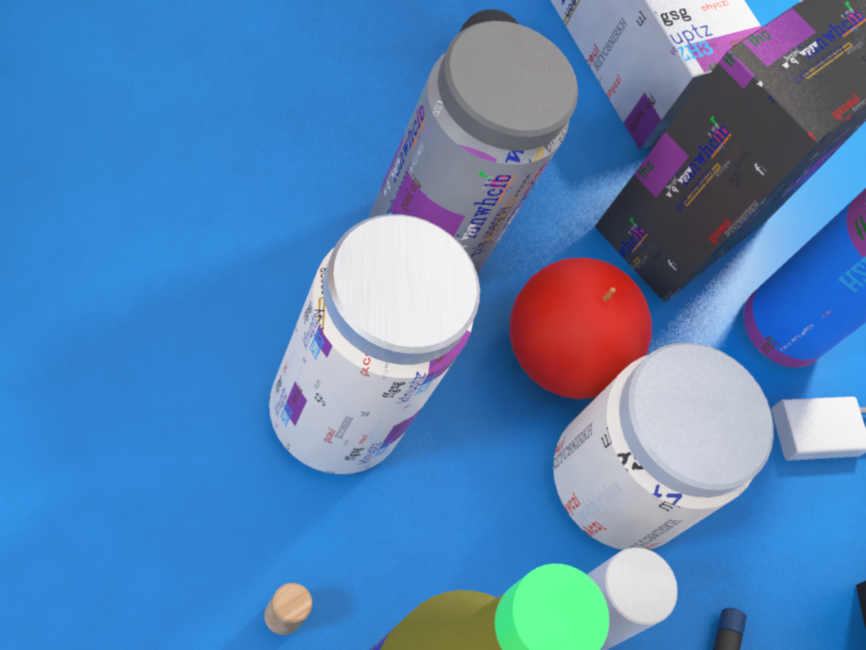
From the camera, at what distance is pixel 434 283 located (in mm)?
499

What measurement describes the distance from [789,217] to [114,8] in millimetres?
420

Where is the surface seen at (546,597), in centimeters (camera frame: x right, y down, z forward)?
(3.3, 8.0, 36.2)

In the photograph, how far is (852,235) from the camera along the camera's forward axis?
2.010 ft

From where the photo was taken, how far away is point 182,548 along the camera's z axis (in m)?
0.572

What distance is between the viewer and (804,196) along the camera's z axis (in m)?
0.770

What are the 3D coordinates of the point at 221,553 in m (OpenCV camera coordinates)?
(-0.099, 0.107, 0.576)

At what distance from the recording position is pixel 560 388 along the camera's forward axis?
0.627 meters

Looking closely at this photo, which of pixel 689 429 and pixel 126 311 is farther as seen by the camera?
pixel 126 311

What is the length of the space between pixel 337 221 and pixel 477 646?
0.332m

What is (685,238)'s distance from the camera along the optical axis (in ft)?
2.174

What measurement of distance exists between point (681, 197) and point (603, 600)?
32.9 centimetres

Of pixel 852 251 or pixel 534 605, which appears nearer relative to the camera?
pixel 534 605

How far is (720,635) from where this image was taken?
24.22 inches

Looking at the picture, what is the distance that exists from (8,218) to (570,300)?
28.5 centimetres

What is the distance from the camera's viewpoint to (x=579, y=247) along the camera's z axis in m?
0.707

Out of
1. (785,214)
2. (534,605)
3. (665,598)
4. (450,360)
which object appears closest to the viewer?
(534,605)
